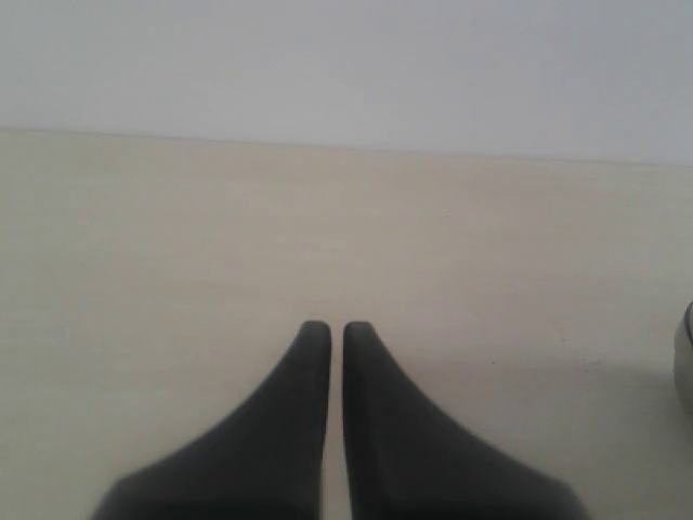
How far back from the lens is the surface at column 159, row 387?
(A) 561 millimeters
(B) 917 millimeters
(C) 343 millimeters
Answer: C
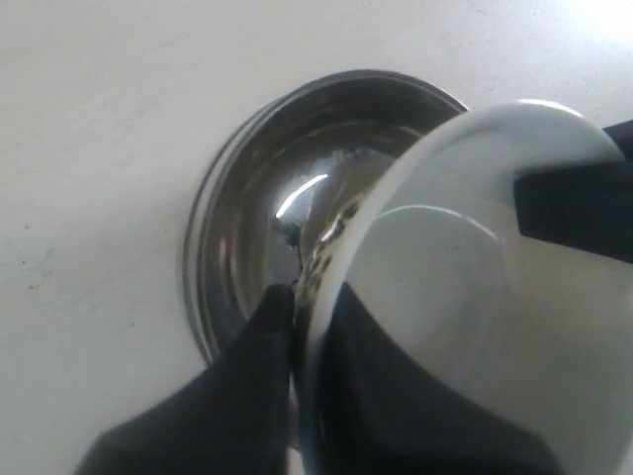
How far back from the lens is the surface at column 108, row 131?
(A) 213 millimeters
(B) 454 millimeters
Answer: A
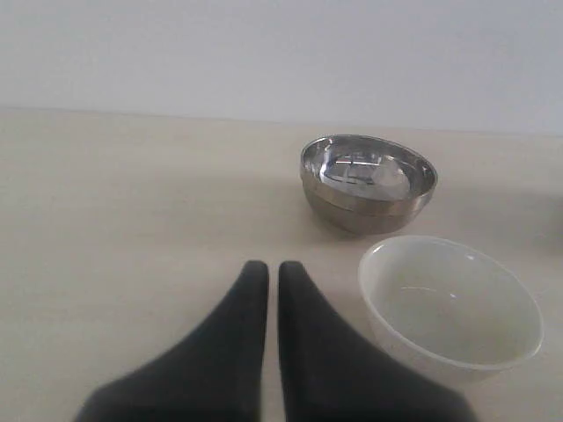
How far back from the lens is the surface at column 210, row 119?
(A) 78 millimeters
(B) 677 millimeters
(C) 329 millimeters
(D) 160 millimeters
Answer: B
